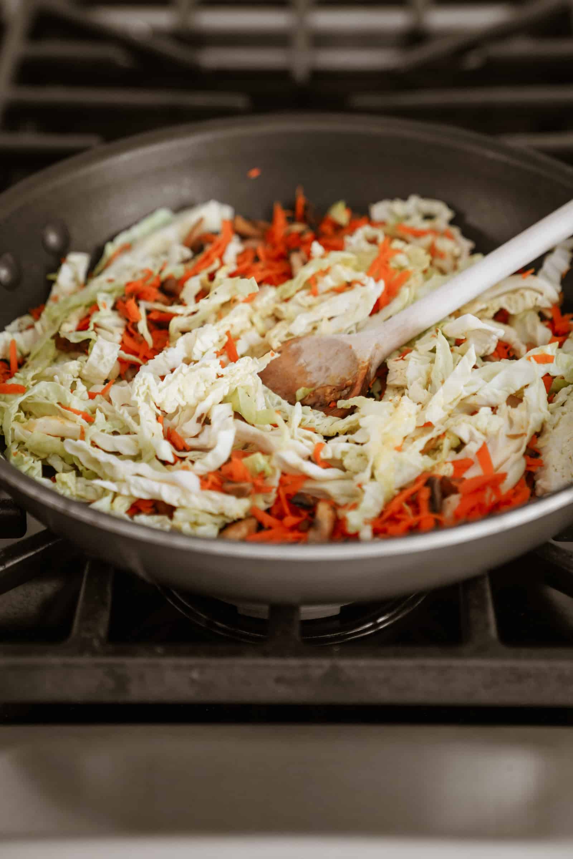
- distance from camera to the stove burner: 55.1 centimetres.
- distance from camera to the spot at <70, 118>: 81.2 centimetres.
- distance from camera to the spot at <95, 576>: 53.3 centimetres.
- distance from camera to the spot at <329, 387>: 60.5 centimetres.
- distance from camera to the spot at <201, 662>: 49.4 centimetres.
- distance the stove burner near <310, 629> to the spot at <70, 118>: 44.0 centimetres.
